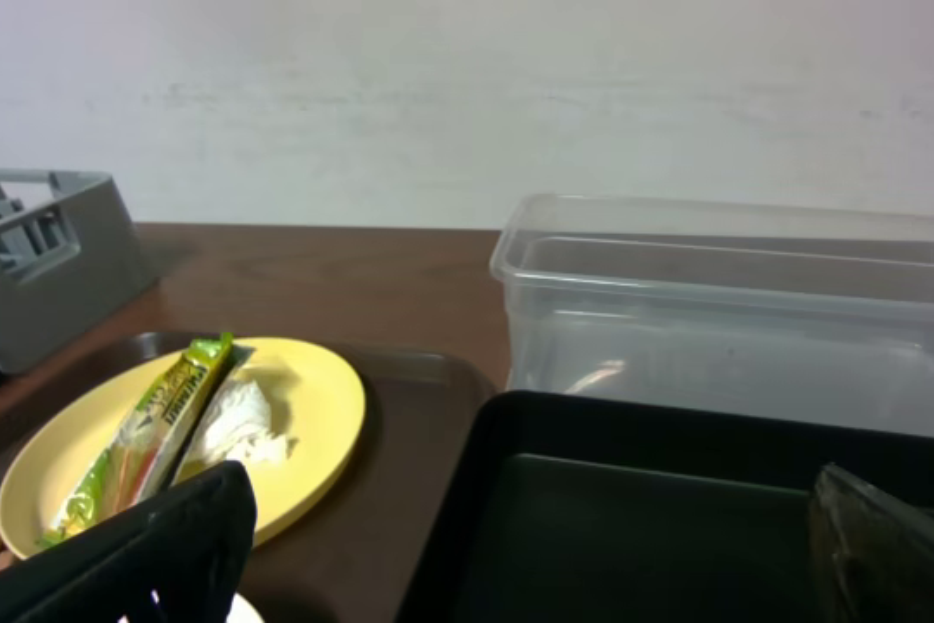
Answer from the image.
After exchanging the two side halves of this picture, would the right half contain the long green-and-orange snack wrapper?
Yes.
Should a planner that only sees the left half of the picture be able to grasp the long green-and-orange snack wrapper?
Yes.
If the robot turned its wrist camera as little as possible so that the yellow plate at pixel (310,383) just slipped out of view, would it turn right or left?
Right.
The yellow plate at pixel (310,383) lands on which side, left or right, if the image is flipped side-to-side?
Right.
